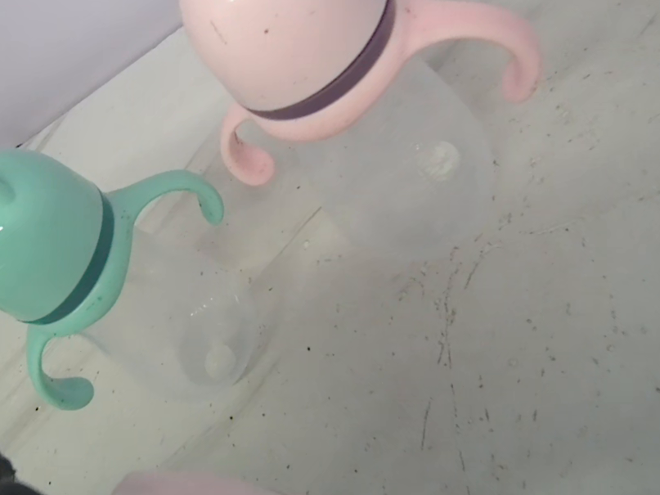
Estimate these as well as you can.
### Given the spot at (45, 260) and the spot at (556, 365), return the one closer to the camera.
The spot at (45, 260)

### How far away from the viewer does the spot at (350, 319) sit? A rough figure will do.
Approximately 31 centimetres

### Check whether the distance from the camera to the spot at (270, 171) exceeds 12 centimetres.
Yes

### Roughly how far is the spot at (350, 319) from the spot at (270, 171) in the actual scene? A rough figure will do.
Approximately 9 centimetres

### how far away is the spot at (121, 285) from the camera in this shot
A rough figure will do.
Approximately 23 centimetres

